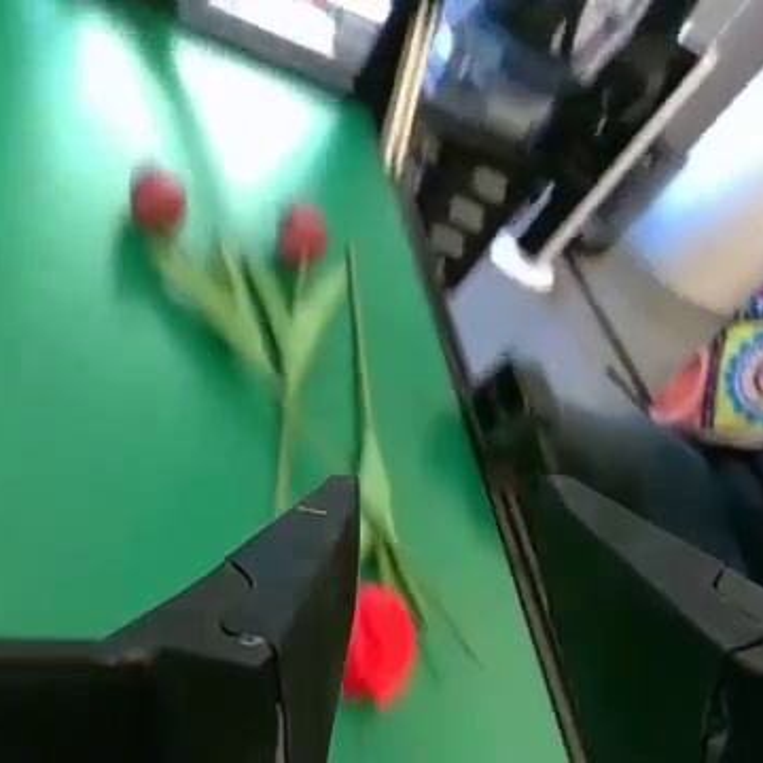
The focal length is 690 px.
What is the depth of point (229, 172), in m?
0.49
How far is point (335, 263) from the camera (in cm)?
48.7
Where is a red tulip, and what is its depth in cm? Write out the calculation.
Pixel: (382, 649)
Edges: (372, 701), (392, 590)
Apparent span = sqrt((392 - 372)**2 + (701 - 590)**2) = 113 px
Physical span ~ 4.6 cm
Distance = focal length * physical span / apparent span = 690 * 4.6 / 113 = 28.1 cm
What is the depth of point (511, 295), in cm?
256.1
